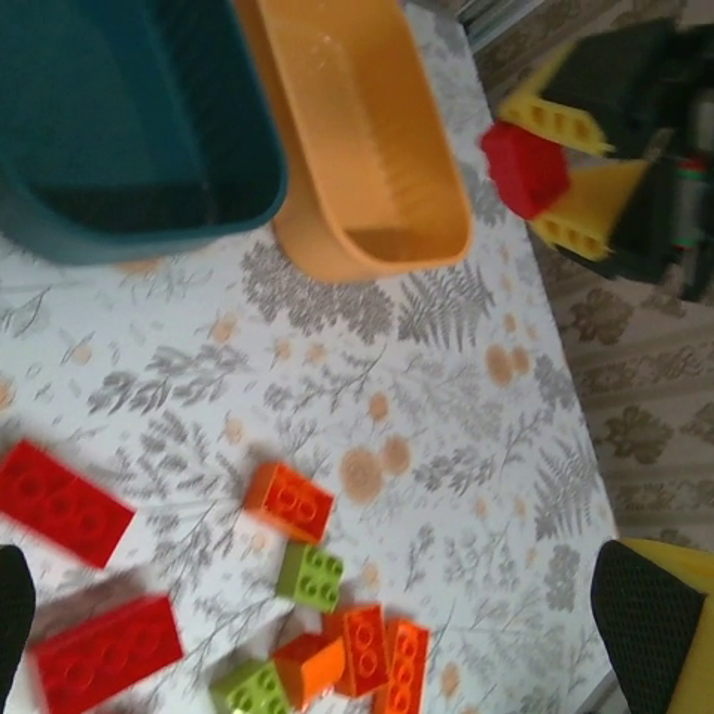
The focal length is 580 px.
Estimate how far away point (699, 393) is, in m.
0.599
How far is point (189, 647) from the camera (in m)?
0.303
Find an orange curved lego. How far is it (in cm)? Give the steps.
Location: (283, 497)
Opposite edges: (253, 480), (326, 523)
Span in pixels = sqrt((326 - 253)**2 + (523 - 480)**2) = 85 px
Real span ~ 5.3 cm
Depth = focal length * real span / span in pixels = 580 * 5.3 / 85 = 36.2 cm
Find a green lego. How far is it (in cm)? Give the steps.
Location: (310, 580)
Opposite edges: (281, 566), (338, 586)
Span in pixels = sqrt((338 - 281)**2 + (586 - 566)**2) = 60 px
Real span ~ 3.7 cm
Depth = focal length * real span / span in pixels = 580 * 3.7 / 60 = 35.8 cm
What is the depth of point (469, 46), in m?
0.674
